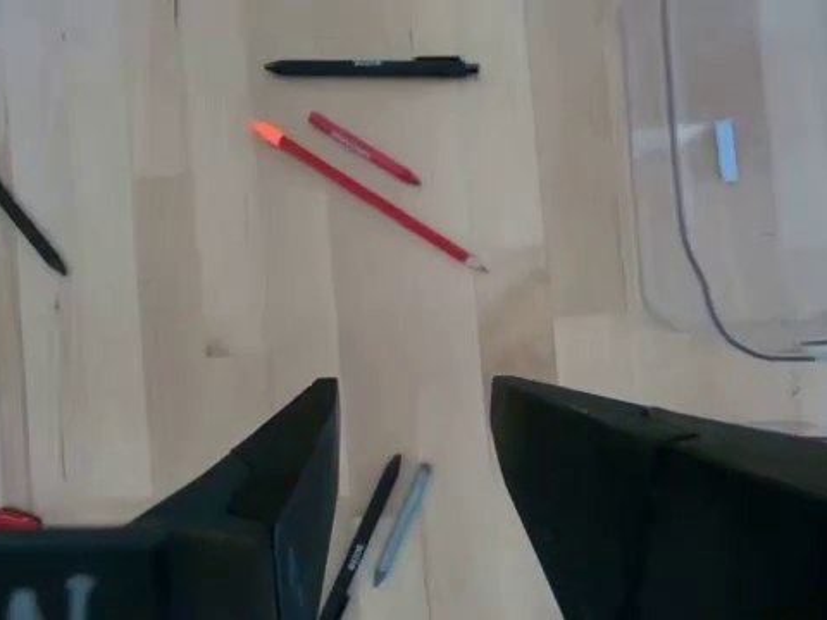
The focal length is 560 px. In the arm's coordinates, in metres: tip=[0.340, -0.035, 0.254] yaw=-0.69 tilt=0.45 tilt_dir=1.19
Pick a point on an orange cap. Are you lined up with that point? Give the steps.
Orange cap: pixel (269, 131)
Going straight down, the gripper lands at: (438, 359)
Error right in the image ~ -0.114 m
Error up in the image ~ 0.156 m
Image right, in the arm's axes = (cos(yaw), sin(yaw)) = (cos(-0.69), sin(-0.69)) = (0.771, -0.637)
Image up, in the arm's axes = (-sin(yaw), cos(yaw)) = (0.637, 0.771)
Move = error right * image right + error up * image up = -0.114 * (0.771, -0.637) + 0.156 * (0.637, 0.771) = (0.011, 0.193) m
Target = tip + move = (0.340, -0.035) + (0.011, 0.193) = (0.351, 0.158) m
Length of the move = sqrt(0.011**2 + 0.193**2) = 0.193 m
Lined up (within 0.02 m)? 0.193 >= 0.02, so no
